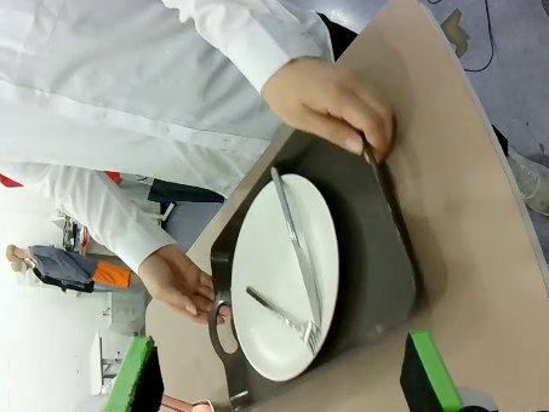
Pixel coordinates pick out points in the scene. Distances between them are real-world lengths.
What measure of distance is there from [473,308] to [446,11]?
147.2cm

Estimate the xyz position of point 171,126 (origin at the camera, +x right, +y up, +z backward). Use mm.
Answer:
(-157, 122, -656)

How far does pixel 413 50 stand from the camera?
0.424m

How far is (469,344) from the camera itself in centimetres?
31.6

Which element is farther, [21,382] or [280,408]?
[21,382]

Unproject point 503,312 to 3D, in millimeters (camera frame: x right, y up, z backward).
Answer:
(172, -78, -293)

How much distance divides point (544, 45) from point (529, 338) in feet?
3.831

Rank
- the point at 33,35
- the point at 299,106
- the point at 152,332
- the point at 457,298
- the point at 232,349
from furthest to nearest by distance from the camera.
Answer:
the point at 152,332 > the point at 232,349 > the point at 33,35 > the point at 299,106 > the point at 457,298

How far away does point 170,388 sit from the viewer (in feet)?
3.264

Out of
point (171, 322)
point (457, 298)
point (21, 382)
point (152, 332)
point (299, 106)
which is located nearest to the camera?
point (457, 298)

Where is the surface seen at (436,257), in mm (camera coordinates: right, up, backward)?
(141, -44, -363)

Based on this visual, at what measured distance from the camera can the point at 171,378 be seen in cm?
99.5

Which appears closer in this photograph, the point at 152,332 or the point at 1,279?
the point at 152,332

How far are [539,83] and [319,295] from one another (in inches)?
41.61

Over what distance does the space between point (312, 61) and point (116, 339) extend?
218.03 inches

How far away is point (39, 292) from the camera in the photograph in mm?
5104

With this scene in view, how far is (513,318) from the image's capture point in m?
0.284

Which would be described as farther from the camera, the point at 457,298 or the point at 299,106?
the point at 299,106

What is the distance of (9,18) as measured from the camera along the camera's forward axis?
474mm

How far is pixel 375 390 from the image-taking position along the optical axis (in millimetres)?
400

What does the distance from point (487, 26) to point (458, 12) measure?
6.25 inches

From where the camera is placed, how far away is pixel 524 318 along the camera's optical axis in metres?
0.276

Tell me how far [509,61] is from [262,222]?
1.062m
